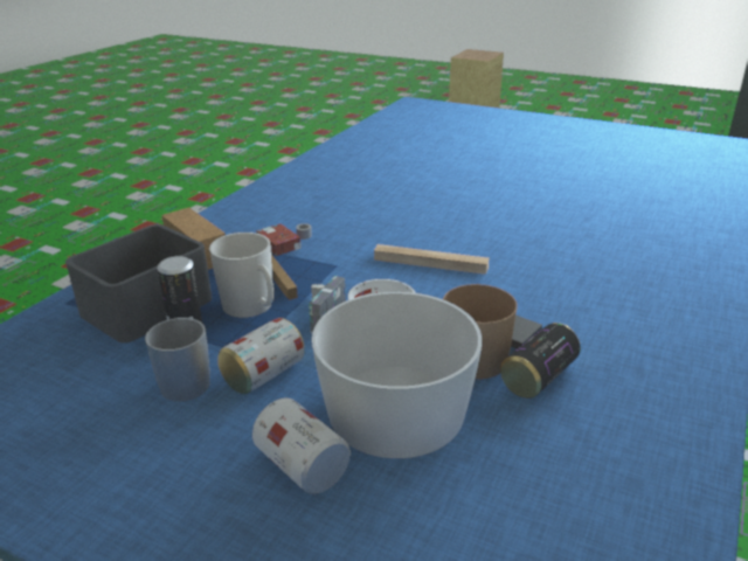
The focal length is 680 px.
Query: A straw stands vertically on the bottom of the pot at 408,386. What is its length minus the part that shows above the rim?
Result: roughly 5 inches
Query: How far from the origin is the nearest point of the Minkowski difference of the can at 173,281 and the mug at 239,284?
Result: roughly 2 inches
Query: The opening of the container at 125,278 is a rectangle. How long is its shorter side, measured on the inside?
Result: roughly 5 inches
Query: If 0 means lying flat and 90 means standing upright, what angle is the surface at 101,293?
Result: roughly 90°
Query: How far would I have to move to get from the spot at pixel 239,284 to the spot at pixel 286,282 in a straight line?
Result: roughly 5 inches
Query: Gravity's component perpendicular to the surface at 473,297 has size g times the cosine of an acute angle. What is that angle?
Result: roughly 88°
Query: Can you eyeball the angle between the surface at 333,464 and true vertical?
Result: roughly 0°
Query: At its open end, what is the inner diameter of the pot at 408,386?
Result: roughly 8 inches
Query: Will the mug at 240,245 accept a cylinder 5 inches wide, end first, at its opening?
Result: no
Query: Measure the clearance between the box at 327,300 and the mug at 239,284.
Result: roughly 3 inches
